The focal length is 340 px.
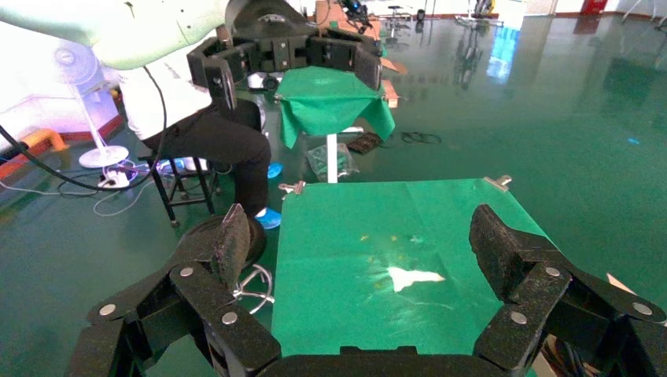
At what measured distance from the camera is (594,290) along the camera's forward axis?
0.299 ft

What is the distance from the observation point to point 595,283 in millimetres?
94

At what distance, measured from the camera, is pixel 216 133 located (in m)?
0.95

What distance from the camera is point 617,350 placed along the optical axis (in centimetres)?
8.4

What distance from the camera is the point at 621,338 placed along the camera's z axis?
0.08m

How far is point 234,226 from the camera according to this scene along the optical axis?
0.424ft

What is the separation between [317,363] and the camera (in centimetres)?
6.7
